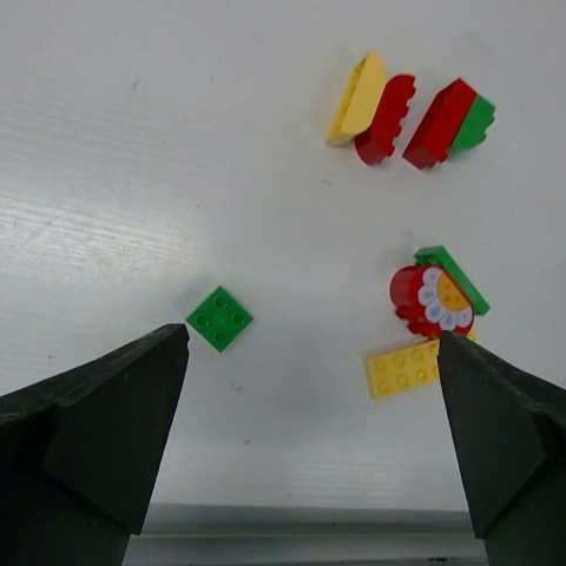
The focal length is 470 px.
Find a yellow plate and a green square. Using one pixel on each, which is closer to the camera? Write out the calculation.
Yellow plate: pixel (402, 368), depth ≈ 35.1 cm
Green square: pixel (219, 320), depth ≈ 29.9 cm
Compare the depths: 29.9 < 35.1
Closer to the camera: green square
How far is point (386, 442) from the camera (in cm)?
35.8
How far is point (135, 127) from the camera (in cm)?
30.1
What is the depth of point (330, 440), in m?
0.344
